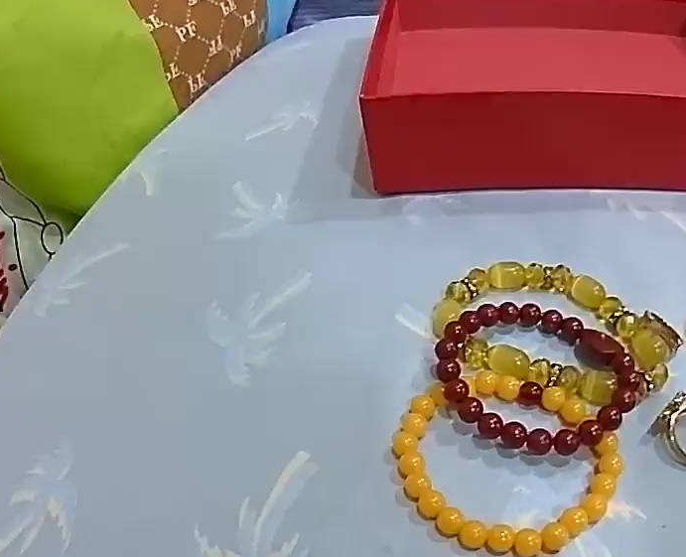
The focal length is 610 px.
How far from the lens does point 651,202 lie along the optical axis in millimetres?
246

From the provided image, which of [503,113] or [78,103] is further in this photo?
[78,103]

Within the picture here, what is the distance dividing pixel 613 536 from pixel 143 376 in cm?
16.7

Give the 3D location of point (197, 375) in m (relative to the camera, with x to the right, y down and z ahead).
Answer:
(-0.052, 0.033, 0.211)

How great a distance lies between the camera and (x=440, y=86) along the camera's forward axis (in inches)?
14.04

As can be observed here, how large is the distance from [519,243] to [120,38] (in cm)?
27.1

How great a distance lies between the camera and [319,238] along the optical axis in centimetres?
25.8

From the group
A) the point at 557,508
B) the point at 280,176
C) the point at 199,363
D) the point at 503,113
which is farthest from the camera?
the point at 280,176

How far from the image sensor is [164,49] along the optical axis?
376 mm

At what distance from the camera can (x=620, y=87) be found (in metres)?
0.34

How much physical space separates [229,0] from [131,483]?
36.6cm

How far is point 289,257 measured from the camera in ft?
0.83

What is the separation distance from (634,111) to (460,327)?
124 millimetres

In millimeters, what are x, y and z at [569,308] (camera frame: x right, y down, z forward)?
(80, 9, 208)

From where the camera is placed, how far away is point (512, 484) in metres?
0.16

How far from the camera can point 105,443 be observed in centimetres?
19.5

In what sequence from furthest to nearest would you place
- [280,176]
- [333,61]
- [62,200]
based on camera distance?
[333,61]
[62,200]
[280,176]

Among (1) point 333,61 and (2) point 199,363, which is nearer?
(2) point 199,363

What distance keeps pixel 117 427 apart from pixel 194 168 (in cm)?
16.7

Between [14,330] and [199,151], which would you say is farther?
[199,151]

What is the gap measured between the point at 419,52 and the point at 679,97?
0.22 metres

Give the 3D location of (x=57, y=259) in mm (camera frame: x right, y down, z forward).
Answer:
(-143, -15, 284)

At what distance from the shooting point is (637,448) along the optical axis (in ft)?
0.53
